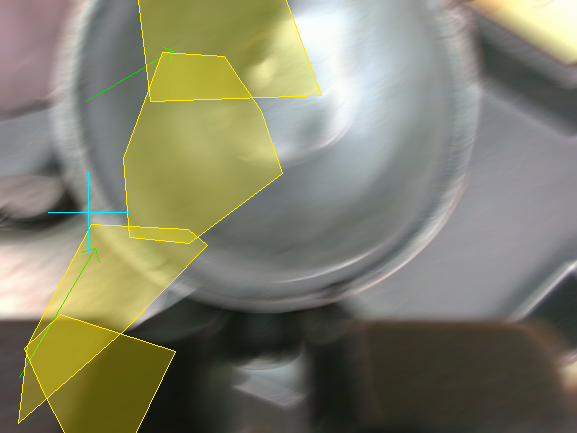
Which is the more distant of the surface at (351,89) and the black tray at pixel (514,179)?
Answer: the black tray at pixel (514,179)
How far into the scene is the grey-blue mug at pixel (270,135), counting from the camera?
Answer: 5.1 inches
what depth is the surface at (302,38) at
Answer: 4.5 inches
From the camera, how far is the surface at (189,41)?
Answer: 4.0 inches
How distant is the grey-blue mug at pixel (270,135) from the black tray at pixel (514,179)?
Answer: 4.4 inches
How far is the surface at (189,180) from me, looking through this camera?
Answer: 4.3 inches
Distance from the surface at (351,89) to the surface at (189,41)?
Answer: 2.1 inches
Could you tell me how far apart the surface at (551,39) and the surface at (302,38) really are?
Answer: 3.8 inches
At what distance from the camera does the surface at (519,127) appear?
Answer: 5.7 inches
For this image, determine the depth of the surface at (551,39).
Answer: 5.2 inches
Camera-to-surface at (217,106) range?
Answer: 4.8 inches
